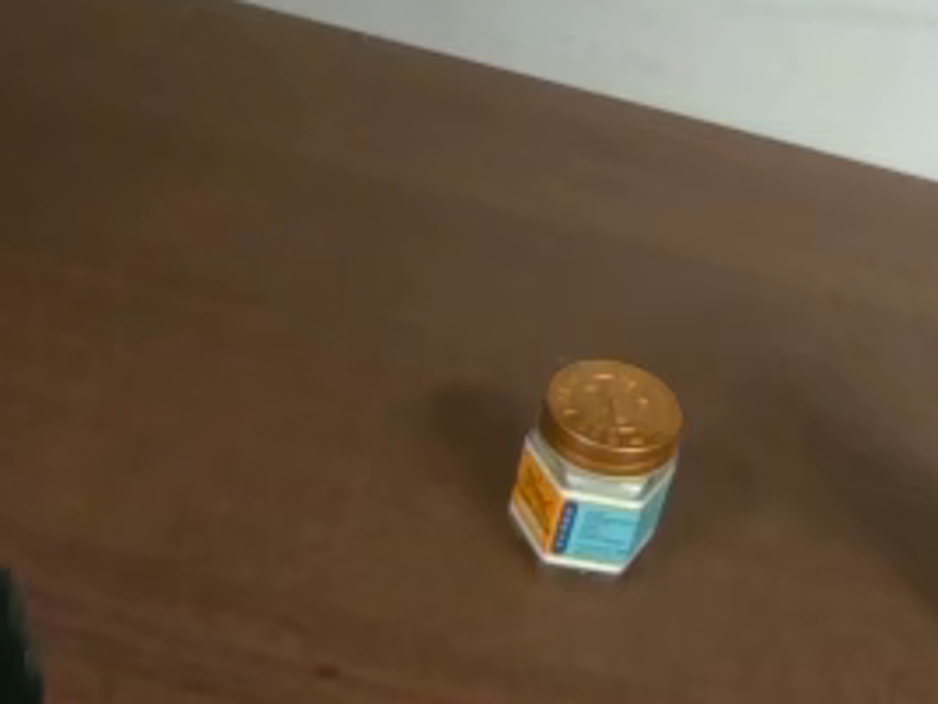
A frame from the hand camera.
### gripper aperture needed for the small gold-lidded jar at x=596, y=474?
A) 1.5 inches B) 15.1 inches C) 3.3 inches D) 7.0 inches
A

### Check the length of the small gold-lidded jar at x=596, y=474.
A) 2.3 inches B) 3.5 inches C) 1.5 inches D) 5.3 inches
A

